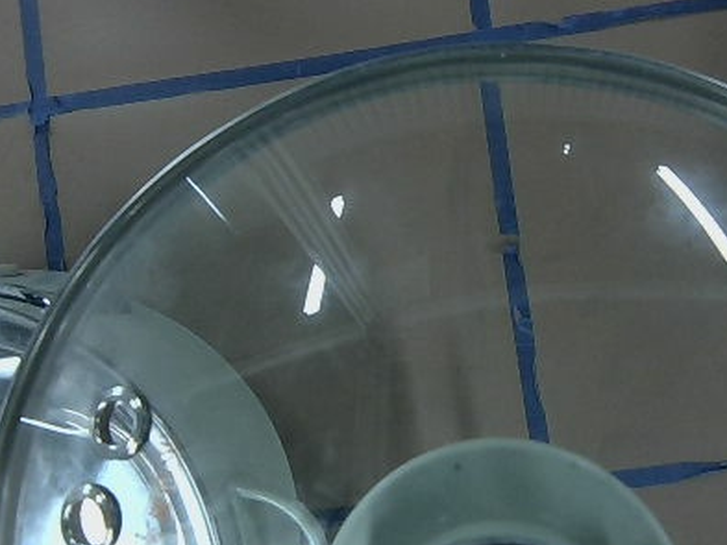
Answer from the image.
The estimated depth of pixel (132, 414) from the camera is 23.1 centimetres.
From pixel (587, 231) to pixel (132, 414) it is 25.1 centimetres.
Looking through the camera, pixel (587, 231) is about 40.7 centimetres away.
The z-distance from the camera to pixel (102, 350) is 21.8 centimetres.
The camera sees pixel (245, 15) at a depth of 46.5 centimetres.
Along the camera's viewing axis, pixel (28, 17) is 48.3 centimetres out.
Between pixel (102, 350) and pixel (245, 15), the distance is 29.2 centimetres.
